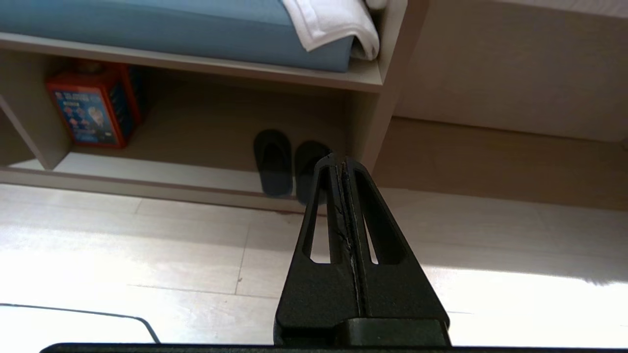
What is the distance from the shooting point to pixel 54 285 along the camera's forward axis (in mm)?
694

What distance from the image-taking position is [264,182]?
0.864m

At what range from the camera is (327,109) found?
1.117 meters

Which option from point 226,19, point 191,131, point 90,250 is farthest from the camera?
point 191,131

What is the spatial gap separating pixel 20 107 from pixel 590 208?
1.642 meters

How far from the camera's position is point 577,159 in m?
1.216

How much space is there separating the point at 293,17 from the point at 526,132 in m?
1.167

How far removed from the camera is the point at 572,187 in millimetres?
1108

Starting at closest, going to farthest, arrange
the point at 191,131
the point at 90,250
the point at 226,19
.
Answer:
the point at 226,19 → the point at 90,250 → the point at 191,131

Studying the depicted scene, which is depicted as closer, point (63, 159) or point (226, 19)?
point (226, 19)

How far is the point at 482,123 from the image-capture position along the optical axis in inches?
49.86

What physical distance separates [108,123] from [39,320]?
55.5cm

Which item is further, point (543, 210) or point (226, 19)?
point (543, 210)

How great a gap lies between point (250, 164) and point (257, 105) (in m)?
0.279

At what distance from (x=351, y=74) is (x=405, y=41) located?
0.390ft

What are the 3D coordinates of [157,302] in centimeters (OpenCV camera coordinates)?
(-35.1, 27.6, 69.8)

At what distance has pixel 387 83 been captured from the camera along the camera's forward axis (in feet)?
1.991

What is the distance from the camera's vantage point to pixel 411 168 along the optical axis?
107.1 cm

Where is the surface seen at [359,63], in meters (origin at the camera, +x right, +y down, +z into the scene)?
(0.090, -0.236, 0.653)

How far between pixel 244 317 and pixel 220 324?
5.1cm

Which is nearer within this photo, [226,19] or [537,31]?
[226,19]

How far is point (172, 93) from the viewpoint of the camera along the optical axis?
1.077m

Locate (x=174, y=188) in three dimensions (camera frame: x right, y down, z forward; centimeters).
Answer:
(-37.5, 2.7, 84.1)
